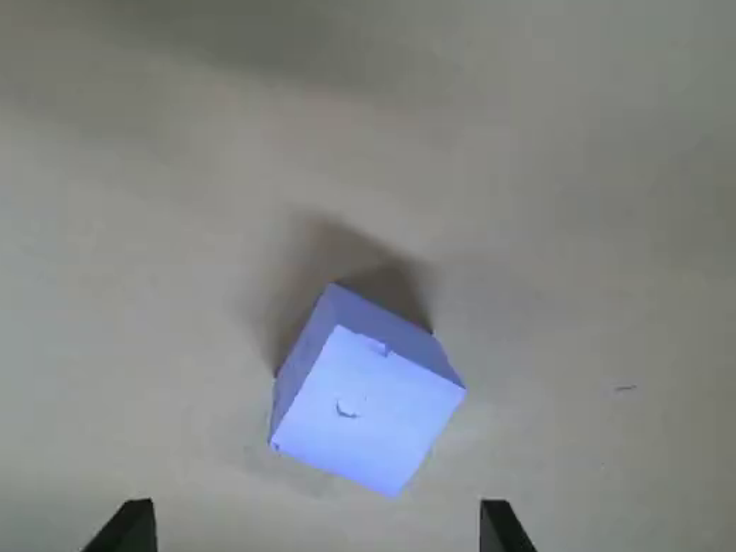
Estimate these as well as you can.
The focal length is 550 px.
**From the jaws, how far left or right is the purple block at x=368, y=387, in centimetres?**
1.4 cm to the right

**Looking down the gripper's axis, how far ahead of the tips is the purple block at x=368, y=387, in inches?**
2.4 in

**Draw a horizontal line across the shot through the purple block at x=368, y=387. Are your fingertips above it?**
no

